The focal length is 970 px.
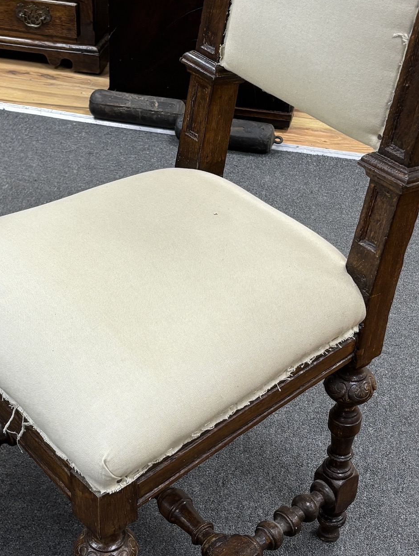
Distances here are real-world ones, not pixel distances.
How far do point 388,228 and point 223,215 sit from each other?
0.85ft

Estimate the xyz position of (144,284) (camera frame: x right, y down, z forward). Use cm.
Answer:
(-9, 1, 131)

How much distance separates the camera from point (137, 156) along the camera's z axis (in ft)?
8.87

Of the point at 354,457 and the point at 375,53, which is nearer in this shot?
the point at 375,53

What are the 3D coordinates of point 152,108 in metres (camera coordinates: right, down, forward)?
(-0.17, -0.49, 2.78)

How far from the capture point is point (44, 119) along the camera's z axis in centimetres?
285

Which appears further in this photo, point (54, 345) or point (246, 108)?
point (246, 108)

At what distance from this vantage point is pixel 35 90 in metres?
3.00

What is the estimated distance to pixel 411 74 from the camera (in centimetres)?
122

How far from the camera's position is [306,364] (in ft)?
4.53

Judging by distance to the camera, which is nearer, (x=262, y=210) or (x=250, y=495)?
(x=262, y=210)

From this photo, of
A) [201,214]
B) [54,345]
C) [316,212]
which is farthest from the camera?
[316,212]

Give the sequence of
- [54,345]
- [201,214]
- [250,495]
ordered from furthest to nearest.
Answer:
[250,495] → [201,214] → [54,345]

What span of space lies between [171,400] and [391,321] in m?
1.09

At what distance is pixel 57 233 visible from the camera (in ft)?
4.54

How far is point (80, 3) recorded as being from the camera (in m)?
2.94

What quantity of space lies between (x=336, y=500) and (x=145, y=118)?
1.47 metres

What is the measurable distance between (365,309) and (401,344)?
29.5 inches

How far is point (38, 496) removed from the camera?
5.75 ft

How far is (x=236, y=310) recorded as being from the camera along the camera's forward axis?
1.30 m

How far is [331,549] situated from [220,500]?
0.21m

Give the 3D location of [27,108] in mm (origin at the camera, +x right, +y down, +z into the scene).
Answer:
(-553, -515, 2898)

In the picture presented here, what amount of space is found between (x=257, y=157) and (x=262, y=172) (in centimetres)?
9
